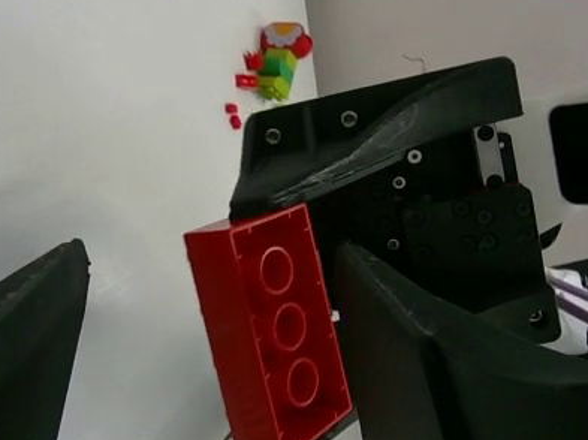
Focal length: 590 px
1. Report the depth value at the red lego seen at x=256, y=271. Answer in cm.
Roughly 15 centimeters.
